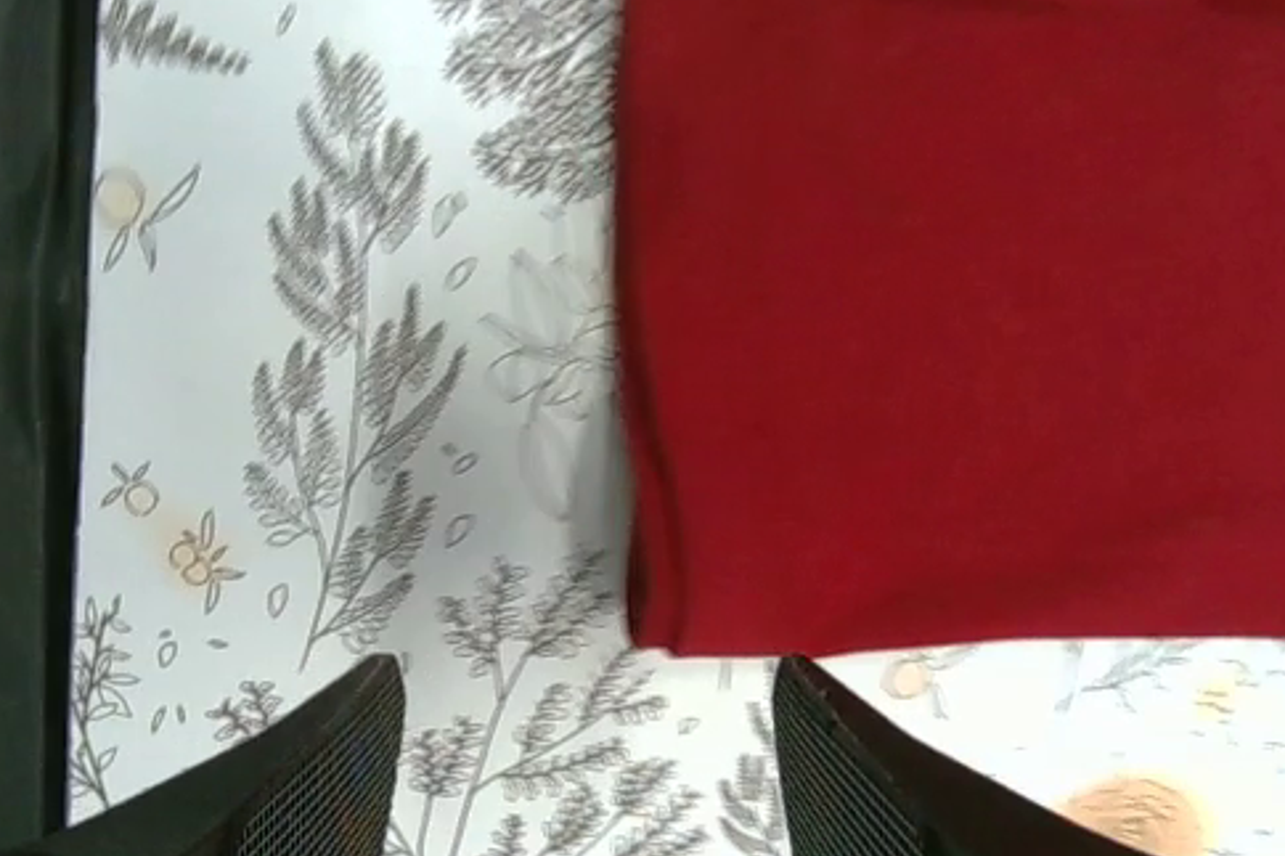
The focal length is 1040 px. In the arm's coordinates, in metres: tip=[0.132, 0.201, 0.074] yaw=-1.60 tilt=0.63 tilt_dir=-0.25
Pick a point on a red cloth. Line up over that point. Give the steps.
Red cloth: pixel (1031, 316)
Spot straight below the gripper: (541, 565)
Error right in the image ~ 0.094 m
Error up in the image ~ 0.048 m
Image right, in the arm's axes = (cos(yaw), sin(yaw)) = (cos(-1.60), sin(-1.60)) = (-0.029, -1.000)
Image up, in the arm's axes = (-sin(yaw), cos(yaw)) = (1.000, -0.029)
Move = error right * image right + error up * image up = 0.094 * (-0.029, -1.000) + 0.048 * (1.000, -0.029) = (0.045, -0.095) m
New position = tip + move = (0.132, 0.201) + (0.045, -0.095) = (0.177, 0.106) m
Distance to move = sqrt(0.045**2 + (-0.095)**2) = 0.105 m
Lined up to begin with (within 0.02 m)? 0.105 >= 0.02, so no
